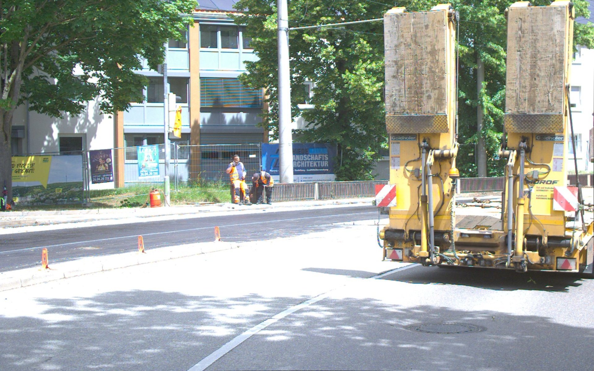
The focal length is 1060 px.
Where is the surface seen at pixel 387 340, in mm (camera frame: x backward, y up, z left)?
(-9400, -1396, -821)

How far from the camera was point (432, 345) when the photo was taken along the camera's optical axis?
9.07 metres

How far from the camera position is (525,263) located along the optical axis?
12.4 m

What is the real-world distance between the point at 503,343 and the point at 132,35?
25.8 m

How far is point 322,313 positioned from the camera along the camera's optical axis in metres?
11.0

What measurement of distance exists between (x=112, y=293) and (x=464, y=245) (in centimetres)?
430

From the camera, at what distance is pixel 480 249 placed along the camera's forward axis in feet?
42.5

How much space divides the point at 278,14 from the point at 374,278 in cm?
2872

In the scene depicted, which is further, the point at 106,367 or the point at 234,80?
the point at 234,80

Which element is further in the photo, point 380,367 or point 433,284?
point 433,284

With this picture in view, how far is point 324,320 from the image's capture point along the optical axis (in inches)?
410

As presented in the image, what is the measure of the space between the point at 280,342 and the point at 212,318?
1.50 meters

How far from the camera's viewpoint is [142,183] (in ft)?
160

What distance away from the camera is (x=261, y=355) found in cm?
848

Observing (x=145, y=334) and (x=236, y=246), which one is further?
(x=236, y=246)

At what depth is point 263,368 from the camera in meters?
7.99

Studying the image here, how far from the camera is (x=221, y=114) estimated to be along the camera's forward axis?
1969 inches

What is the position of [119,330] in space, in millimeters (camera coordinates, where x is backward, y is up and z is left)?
(-9691, -1351, 1608)

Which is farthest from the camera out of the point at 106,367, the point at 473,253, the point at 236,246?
the point at 236,246

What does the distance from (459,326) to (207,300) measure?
3048 millimetres

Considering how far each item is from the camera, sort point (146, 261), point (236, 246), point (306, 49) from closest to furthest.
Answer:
point (146, 261)
point (236, 246)
point (306, 49)

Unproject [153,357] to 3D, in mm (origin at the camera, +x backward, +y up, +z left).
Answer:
(-8437, -1388, 1129)

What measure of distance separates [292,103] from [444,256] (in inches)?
910
